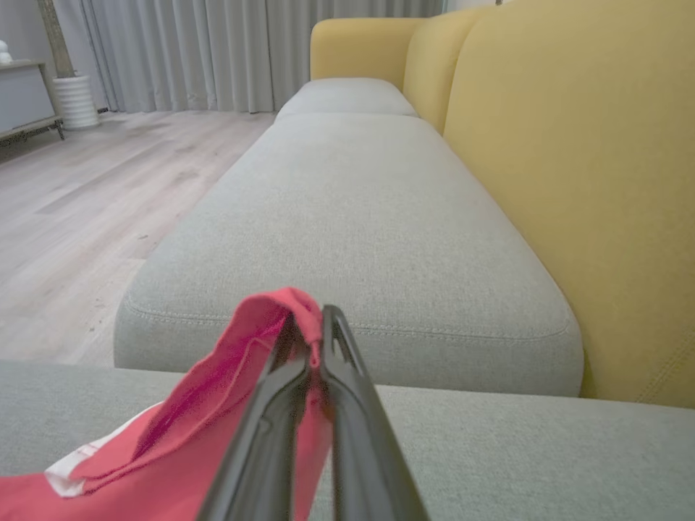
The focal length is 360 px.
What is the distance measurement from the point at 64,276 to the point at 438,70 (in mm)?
1405

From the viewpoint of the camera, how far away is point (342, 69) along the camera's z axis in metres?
2.324

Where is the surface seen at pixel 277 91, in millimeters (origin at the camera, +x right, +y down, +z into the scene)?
(-608, -1454, 3140)

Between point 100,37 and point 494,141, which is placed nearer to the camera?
point 494,141

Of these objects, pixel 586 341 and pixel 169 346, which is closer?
pixel 169 346

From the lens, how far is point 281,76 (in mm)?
3087

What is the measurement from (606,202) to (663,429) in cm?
26.6

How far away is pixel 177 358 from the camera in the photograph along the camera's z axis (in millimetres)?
366

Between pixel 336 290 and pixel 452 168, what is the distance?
0.498 metres

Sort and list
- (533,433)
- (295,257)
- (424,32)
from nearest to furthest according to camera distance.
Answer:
(533,433), (295,257), (424,32)

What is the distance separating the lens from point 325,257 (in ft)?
1.430

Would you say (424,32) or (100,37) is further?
(100,37)

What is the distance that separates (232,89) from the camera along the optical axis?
10.195 ft

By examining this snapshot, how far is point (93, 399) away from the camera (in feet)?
0.767

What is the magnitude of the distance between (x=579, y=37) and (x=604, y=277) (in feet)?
1.176

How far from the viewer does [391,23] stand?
86.34 inches

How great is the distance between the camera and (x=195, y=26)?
2.910 m

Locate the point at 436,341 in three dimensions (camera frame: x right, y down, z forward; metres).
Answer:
(0.091, 0.084, 0.370)

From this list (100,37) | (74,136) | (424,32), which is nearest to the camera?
(424,32)

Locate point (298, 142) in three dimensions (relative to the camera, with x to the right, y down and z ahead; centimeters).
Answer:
(-11.8, -28.1, 86.7)

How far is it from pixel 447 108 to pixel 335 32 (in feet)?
4.496

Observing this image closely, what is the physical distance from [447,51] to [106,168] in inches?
67.90

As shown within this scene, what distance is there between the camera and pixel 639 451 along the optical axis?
9.35 inches
